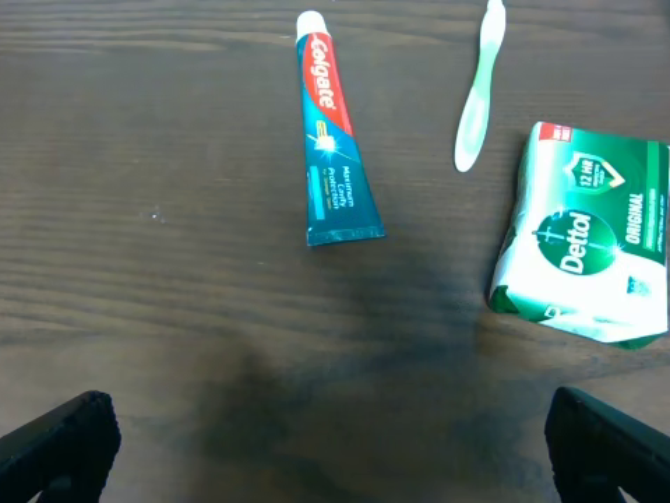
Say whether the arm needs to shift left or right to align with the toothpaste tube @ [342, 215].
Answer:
Measured against the claw, the toothpaste tube @ [342, 215] lies right.
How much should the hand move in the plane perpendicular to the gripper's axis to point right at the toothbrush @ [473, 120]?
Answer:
Before approaching the toothbrush @ [473, 120], the arm must first move 7.7 centimeters right and 3.2 centimeters up.
